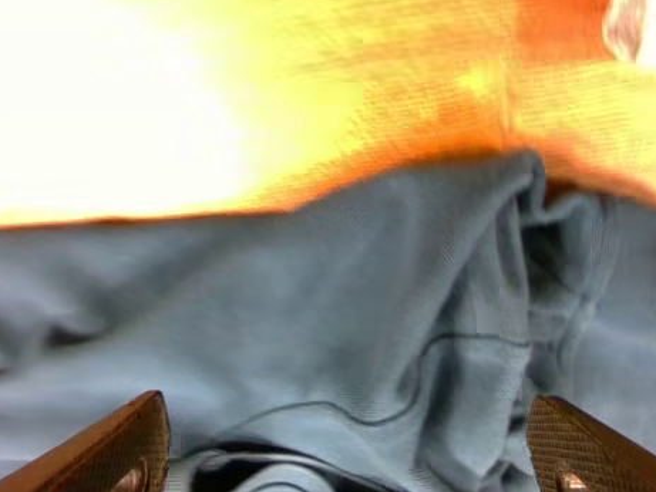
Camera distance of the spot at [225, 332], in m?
Approx. 0.224 m

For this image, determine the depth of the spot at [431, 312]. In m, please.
Approx. 0.183 m

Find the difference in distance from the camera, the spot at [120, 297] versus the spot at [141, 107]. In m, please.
Approx. 0.032 m

